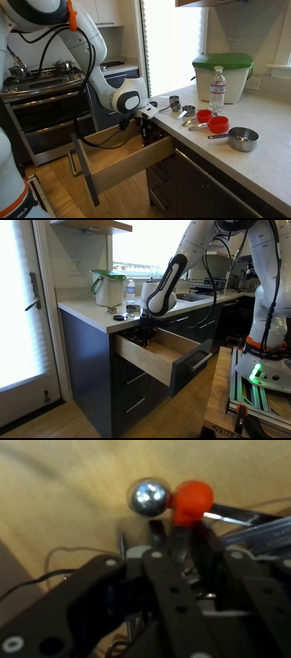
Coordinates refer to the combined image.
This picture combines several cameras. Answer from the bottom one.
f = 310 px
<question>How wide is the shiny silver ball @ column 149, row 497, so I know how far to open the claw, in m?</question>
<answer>0.021 m</answer>
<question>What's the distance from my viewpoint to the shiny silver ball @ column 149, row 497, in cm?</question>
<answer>16.2 cm</answer>
